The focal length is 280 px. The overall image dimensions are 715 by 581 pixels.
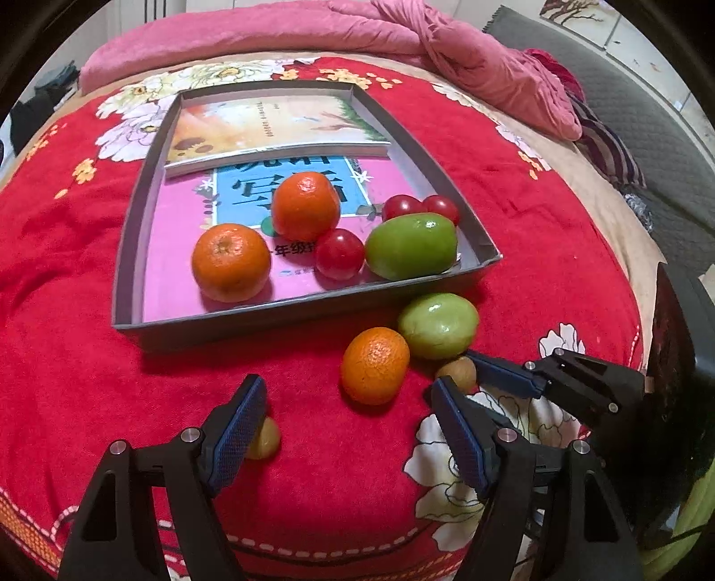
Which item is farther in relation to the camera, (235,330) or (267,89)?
(267,89)

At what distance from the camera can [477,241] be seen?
17.8 centimetres

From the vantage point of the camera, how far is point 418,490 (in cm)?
12.1

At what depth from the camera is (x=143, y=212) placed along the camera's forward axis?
137 mm

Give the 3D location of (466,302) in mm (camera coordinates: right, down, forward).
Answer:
(67, -2, 152)

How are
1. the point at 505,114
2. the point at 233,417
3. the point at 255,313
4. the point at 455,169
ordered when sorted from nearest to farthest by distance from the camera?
the point at 233,417, the point at 255,313, the point at 455,169, the point at 505,114

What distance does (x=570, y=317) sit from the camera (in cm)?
19.5

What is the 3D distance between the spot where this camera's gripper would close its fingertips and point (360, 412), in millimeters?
21

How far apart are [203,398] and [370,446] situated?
0.286 ft

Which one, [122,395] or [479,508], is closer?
[122,395]

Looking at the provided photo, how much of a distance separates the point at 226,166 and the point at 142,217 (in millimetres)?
84

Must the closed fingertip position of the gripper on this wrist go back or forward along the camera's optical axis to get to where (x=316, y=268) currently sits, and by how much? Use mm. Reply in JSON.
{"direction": "forward", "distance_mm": 31}

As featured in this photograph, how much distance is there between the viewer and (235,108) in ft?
0.736

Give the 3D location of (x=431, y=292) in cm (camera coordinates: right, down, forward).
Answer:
(4.6, -0.8, 15.7)

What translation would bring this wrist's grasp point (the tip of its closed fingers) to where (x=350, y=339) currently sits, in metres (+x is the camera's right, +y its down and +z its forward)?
(-0.001, -0.017, 0.019)

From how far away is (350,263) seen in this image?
0.477 feet

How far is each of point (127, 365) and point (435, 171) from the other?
10.11 inches

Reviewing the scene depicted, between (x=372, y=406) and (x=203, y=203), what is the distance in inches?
6.88

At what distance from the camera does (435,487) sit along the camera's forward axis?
12.3 cm

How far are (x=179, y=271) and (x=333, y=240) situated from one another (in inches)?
3.70

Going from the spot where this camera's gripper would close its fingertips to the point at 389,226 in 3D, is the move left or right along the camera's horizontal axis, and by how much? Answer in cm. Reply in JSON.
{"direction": "right", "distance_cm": 2.0}

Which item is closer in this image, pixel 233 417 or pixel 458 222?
pixel 233 417

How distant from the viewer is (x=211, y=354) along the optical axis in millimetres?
127

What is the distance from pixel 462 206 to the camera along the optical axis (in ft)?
0.609

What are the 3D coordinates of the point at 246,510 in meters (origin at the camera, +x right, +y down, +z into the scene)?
(-0.051, 0.098, 0.098)

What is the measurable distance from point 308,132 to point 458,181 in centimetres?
15.4

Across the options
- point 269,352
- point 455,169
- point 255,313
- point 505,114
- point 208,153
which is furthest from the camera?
point 505,114
